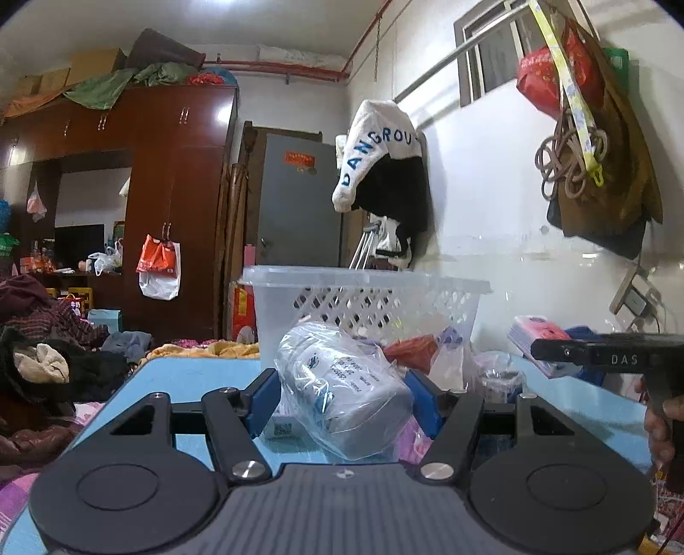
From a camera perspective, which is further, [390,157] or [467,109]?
[390,157]

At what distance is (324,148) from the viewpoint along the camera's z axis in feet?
8.870

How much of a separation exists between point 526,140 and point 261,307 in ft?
3.454

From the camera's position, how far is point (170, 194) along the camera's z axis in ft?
6.837

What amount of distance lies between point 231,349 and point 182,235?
1.380m

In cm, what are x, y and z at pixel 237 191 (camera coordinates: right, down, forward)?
(-91.2, -98.4, 257.5)

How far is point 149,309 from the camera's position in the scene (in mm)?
2133

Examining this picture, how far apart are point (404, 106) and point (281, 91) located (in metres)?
1.707

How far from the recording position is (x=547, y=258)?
810mm

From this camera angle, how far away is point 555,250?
777 mm

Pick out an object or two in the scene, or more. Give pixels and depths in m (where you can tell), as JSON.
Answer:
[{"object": "clear plastic bag", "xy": [342, 384]}, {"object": "blue table", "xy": [188, 376], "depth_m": 0.339}, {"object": "white basket", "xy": [368, 298], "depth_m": 0.306}]

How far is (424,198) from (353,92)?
6.226ft

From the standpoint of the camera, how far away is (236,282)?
100.61 inches

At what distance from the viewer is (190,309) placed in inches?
88.33

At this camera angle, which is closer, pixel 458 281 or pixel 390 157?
pixel 458 281

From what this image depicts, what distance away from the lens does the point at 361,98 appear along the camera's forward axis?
236.3 centimetres

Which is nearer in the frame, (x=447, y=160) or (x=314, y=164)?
(x=447, y=160)

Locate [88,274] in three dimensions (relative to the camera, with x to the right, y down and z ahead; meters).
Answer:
(-2.030, -0.233, 1.948)
